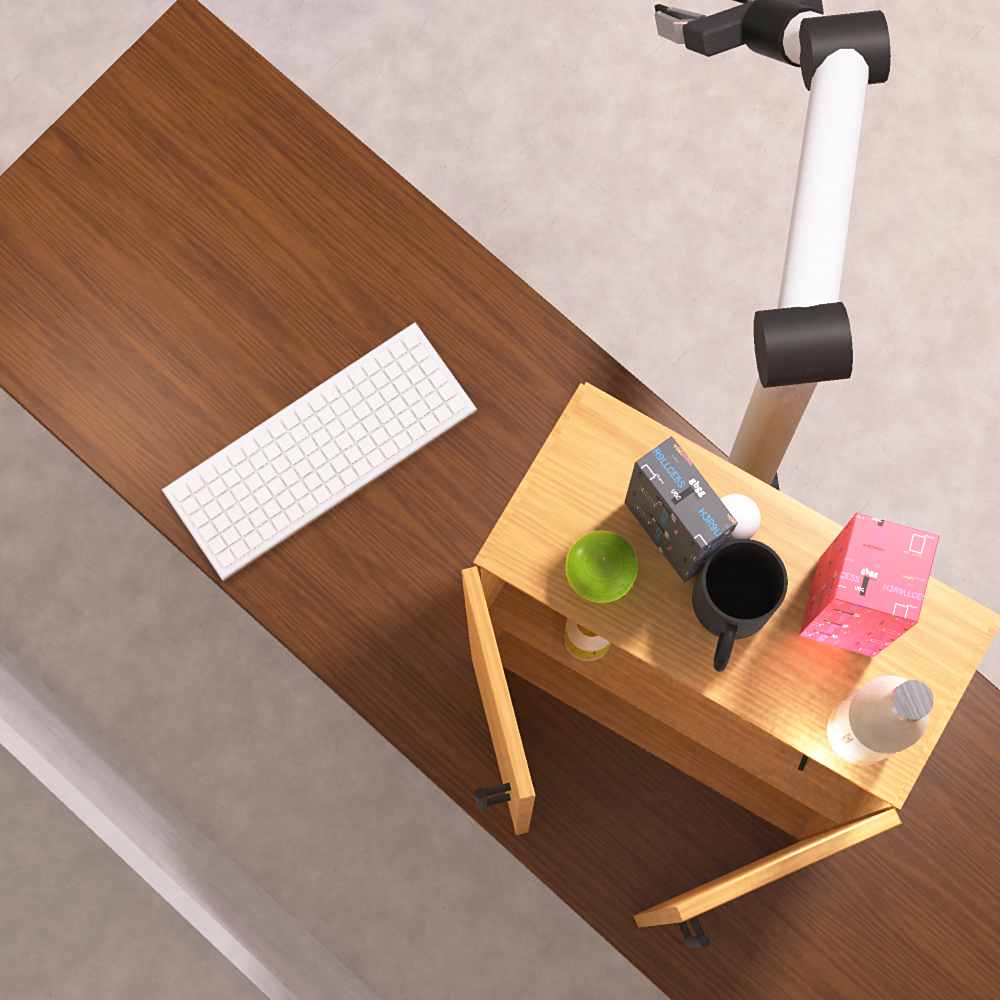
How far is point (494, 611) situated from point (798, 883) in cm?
52.4

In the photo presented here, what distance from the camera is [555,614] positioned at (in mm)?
2097

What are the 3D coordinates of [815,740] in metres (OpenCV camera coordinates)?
(0.271, 0.206, 1.779)

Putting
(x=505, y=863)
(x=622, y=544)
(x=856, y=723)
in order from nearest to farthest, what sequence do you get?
(x=856, y=723) < (x=622, y=544) < (x=505, y=863)

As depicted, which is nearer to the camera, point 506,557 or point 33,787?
point 506,557

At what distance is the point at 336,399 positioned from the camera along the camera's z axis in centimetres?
244.0

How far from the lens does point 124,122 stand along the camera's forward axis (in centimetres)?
252.9

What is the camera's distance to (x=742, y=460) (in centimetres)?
210.7

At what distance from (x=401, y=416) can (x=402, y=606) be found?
8.80 inches

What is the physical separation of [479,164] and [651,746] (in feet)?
4.535

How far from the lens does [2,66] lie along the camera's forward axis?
3479mm

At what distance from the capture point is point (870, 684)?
1.644 m

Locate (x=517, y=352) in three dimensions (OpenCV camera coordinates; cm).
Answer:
(2.1, -17.6, 246.6)

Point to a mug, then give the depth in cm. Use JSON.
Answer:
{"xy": [738, 593], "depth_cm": 180.1}

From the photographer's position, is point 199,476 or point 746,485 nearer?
point 746,485

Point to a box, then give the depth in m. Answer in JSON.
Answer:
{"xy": [869, 585], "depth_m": 1.607}

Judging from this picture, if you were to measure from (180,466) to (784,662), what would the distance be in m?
0.914

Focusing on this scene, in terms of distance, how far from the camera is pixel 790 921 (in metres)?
2.326

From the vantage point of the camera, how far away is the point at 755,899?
233.2 centimetres
